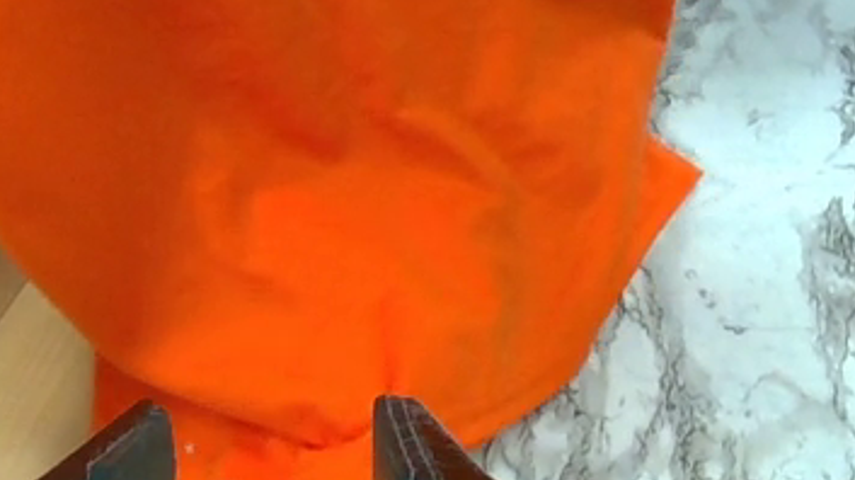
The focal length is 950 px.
1. Is the cloth located at (267, 10) positioned less than 0.1 m from the arm's fingertips?
a: Yes
b: No
b
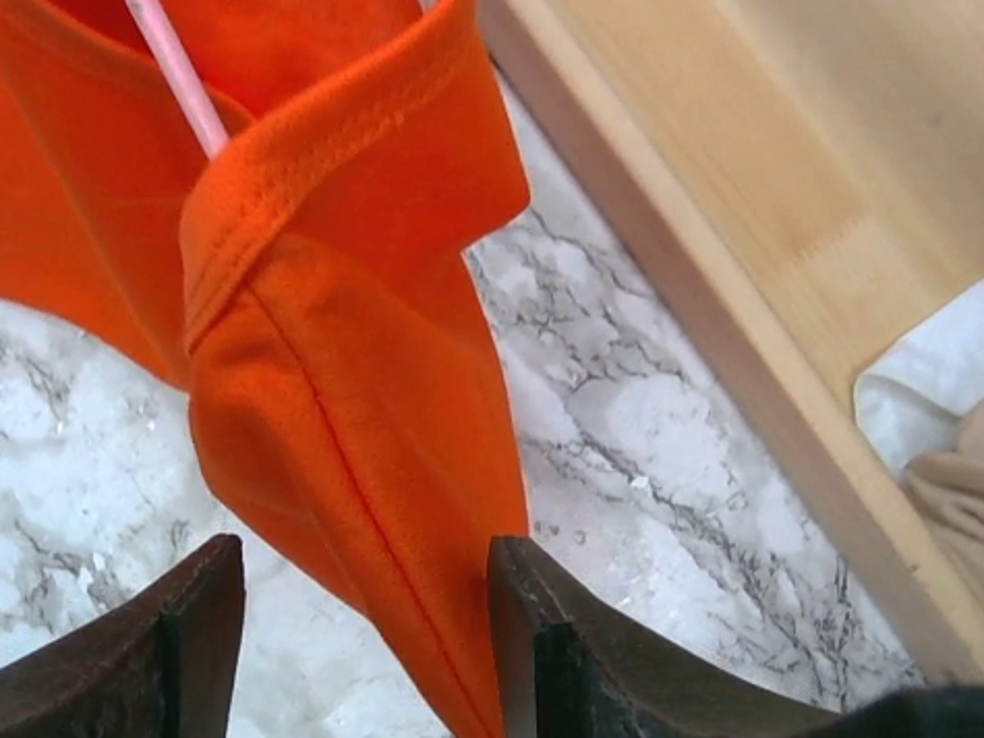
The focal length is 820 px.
2. Is the cloth located at (338, 455) positioned less than 0.05 m from the arm's fingertips?
a: Yes
b: No
a
